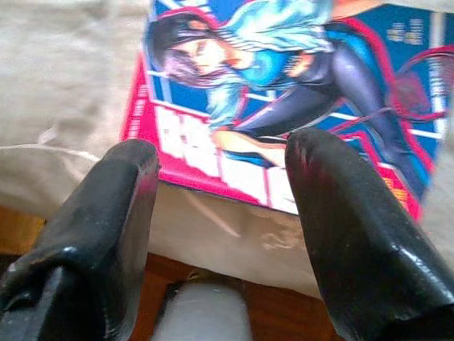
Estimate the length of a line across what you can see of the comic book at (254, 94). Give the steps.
Physical size ≈ 19.9 cm
Edge pixels: (136, 75), (448, 125)
Apparent size = √((448 - 136)² + (125 - 75)²) = 316 px
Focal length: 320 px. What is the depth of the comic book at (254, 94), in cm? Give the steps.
Depth = focal length × physical size / apparent size = 320 × 19.9 / 316 = 20.2 cm
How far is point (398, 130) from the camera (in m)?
0.20
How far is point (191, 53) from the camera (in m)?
0.21
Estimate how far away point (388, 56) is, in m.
0.20
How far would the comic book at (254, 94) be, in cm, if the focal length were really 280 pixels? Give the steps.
Depth = focal length × physical size / apparent size = 280 × 19.9 / 316 = 17.6 cm
